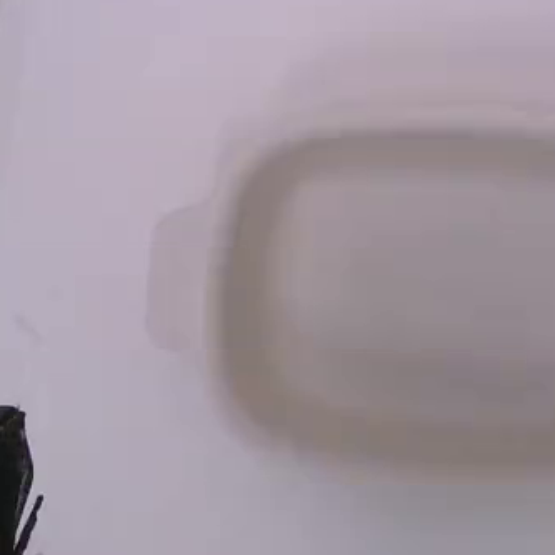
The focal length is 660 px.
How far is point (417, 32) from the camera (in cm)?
30.9
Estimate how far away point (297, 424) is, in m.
0.292
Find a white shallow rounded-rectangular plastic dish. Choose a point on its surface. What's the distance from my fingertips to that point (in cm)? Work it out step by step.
Where the fingertips would meet: at (346, 438), depth ~ 9.5 cm
White shallow rounded-rectangular plastic dish: at (460, 290), depth ~ 29.1 cm
Forward = object depth - fingertip depth = 29.1 - 9.5 = 19.6 cm
Right of the fingertips ~ 5.2 cm
Down from the fingertips ~ 0.6 cm
Distance = sqrt(forward**2 + right**2 + down**2) = sqrt(19.6**2 + 5.2**2 + 0.6**2) = 20.3 cm
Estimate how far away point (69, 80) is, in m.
0.321
